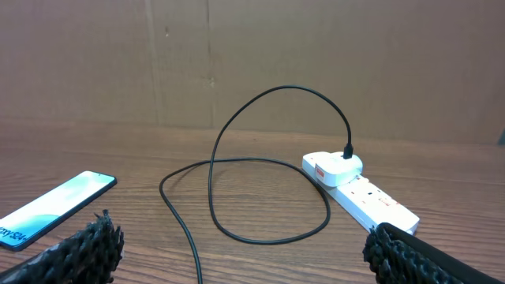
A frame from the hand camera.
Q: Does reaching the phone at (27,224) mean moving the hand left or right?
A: Left.
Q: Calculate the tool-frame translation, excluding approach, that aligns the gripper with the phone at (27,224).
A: Left: 297 millimetres; down: 169 millimetres.
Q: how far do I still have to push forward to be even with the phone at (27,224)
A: 186 millimetres.
